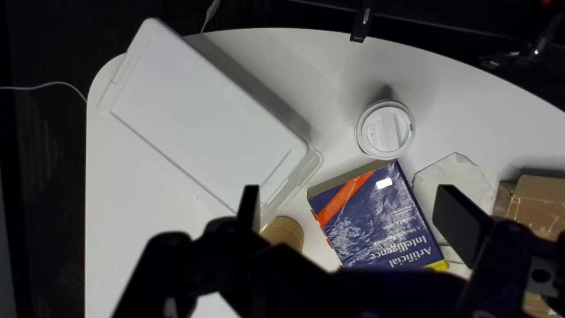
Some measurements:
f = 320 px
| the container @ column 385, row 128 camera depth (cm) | 49.8 |
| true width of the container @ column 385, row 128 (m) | 0.088 |
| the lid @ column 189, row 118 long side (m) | 0.328 |
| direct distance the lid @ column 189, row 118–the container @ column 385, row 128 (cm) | 31.5 |
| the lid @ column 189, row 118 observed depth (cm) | 53.3 |
